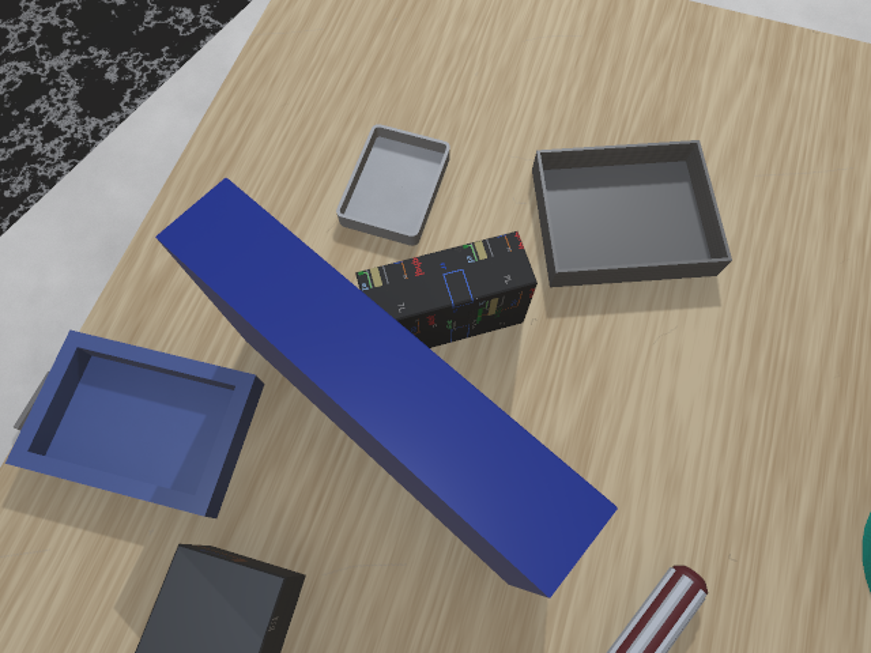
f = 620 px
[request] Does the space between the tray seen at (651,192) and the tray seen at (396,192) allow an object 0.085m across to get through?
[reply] No.
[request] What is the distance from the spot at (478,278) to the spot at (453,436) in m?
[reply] 0.106m.
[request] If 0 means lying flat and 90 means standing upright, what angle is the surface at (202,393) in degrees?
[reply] 0°.
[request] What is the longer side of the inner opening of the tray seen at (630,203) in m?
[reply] 0.091m.
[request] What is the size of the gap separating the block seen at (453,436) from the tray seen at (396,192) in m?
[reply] 0.051m.
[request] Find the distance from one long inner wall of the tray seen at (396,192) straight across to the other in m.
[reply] 0.045m.
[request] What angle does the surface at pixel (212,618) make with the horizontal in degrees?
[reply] 0°.
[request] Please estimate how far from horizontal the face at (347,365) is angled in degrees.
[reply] 0°.
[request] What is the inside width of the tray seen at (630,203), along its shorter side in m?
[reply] 0.074m.
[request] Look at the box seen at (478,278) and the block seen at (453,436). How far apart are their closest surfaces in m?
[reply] 0.005m.
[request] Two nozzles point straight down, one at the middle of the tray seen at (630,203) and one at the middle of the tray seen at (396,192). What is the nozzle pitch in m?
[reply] 0.133m.
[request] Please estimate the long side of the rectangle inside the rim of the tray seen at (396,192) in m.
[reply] 0.063m.
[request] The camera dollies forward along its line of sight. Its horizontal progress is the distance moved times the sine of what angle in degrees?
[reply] 21°.
